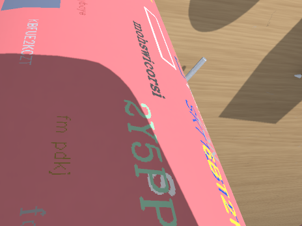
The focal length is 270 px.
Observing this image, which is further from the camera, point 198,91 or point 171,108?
point 198,91

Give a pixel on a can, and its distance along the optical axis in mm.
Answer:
(93, 120), 25 mm

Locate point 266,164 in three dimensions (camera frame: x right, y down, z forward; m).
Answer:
(0.127, 0.057, 0.301)

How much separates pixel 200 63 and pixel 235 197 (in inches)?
9.99

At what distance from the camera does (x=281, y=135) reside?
0.850 feet

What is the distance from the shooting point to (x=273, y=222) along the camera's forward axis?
477mm

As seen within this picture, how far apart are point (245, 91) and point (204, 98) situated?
0.03m

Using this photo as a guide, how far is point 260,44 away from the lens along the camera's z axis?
170 millimetres

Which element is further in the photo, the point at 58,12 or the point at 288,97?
the point at 288,97

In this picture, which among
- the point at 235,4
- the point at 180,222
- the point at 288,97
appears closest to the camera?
the point at 180,222

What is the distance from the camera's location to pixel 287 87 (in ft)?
0.68

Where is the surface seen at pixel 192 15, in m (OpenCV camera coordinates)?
(0.023, -0.053, 0.147)

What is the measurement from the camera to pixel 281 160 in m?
0.30

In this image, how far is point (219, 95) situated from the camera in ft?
0.66

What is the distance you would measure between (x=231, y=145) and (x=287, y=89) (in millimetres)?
74

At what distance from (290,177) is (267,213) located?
0.406ft

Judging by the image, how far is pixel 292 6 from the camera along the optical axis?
0.15 meters

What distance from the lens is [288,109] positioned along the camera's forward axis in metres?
0.23
